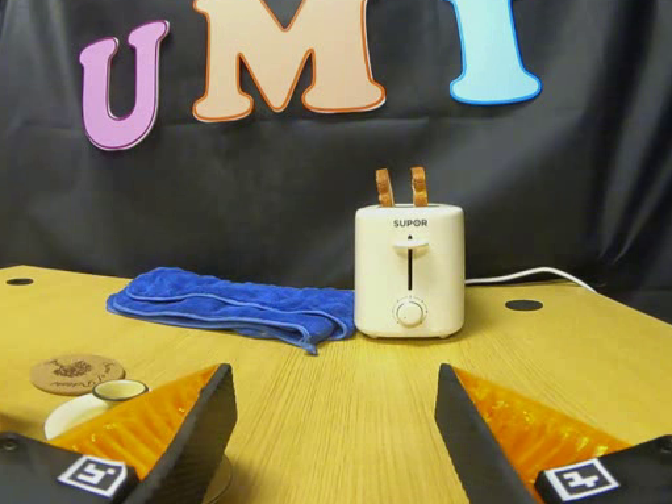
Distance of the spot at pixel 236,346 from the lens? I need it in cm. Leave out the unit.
46
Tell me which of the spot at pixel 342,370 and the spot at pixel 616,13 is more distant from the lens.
spot at pixel 616,13
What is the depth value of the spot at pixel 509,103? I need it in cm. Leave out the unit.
65
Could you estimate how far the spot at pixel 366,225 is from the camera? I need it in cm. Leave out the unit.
46
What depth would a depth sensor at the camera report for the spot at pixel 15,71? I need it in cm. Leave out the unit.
80
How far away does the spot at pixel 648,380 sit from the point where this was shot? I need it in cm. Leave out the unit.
28
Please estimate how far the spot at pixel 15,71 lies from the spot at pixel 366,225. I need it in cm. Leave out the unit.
107
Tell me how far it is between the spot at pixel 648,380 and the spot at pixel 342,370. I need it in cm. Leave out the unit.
28
